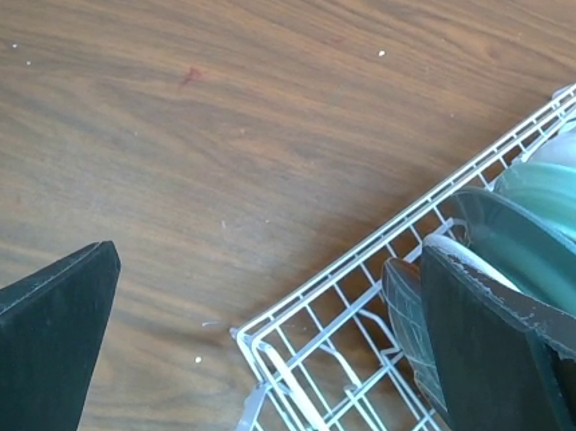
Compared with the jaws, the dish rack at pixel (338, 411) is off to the right.
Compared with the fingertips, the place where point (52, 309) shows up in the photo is lower.
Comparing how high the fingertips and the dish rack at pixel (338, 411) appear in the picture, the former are higher.
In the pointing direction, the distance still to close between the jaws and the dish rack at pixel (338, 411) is 2.0 inches.
